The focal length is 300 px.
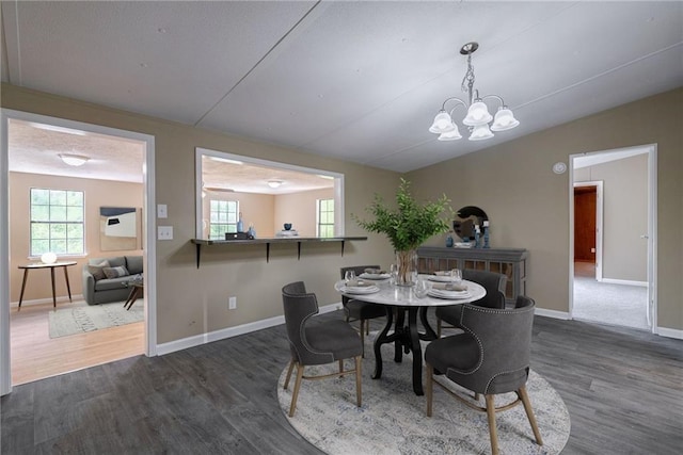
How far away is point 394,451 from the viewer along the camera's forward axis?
1695mm

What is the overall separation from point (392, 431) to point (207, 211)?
727cm

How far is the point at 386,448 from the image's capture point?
5.65 feet

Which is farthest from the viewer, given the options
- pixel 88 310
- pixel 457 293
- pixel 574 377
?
pixel 88 310

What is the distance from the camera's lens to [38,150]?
382 cm

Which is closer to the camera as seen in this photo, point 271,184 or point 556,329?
point 556,329

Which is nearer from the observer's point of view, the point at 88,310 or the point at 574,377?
the point at 574,377

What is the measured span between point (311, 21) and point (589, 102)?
3.54 meters

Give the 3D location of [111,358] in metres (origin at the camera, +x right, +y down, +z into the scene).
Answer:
(-2.23, 1.27, 2.93)

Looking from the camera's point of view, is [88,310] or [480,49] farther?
[88,310]

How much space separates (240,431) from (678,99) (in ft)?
17.7

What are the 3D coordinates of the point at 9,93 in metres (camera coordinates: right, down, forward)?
(-2.48, -1.00, 2.26)

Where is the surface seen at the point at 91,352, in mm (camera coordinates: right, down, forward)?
(-2564, 1279, 3102)

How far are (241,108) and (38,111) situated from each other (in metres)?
1.53

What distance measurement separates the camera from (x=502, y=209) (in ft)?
15.4

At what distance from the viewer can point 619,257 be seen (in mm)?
6422

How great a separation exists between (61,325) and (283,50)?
4.50m

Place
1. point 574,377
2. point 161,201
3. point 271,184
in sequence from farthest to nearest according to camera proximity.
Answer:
point 271,184 → point 161,201 → point 574,377

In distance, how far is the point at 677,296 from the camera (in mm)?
3412

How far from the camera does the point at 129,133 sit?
2791mm

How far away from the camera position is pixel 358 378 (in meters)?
2.12

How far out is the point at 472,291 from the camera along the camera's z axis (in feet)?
7.61

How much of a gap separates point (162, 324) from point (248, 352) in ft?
2.89
